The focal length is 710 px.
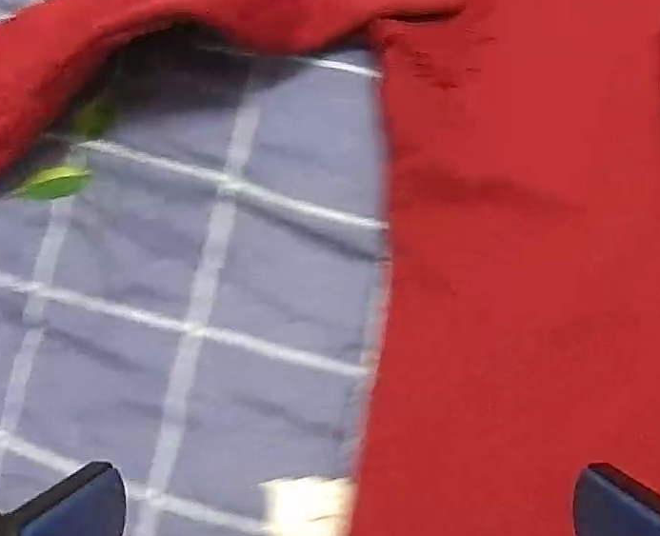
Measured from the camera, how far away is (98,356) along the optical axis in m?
0.28

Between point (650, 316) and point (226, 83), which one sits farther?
point (226, 83)

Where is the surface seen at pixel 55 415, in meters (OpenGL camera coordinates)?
(-0.112, -0.059, -0.267)

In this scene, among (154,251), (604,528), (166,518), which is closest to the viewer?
(604,528)

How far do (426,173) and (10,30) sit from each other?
0.22 meters

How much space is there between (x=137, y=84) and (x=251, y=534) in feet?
0.67

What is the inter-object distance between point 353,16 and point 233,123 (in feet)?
0.24

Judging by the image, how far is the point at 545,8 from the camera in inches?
12.87

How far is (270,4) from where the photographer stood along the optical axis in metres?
0.29

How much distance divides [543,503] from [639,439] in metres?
0.05

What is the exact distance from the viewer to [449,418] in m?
0.26

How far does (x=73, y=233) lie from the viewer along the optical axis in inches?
11.42

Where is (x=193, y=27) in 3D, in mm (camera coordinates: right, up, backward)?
(-66, 116, -321)

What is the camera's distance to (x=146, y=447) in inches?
10.34

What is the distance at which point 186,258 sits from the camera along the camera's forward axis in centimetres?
28.8

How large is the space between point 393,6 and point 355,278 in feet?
0.43

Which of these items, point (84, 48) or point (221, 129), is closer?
point (84, 48)

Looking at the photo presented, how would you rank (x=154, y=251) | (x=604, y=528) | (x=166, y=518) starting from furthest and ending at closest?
(x=154, y=251) > (x=166, y=518) > (x=604, y=528)

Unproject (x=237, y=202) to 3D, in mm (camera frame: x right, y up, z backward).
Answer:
(-39, 28, -296)

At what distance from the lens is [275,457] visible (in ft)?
0.86

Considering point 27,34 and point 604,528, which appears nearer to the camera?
point 604,528

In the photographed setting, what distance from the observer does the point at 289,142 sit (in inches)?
11.99

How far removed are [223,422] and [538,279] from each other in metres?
0.14
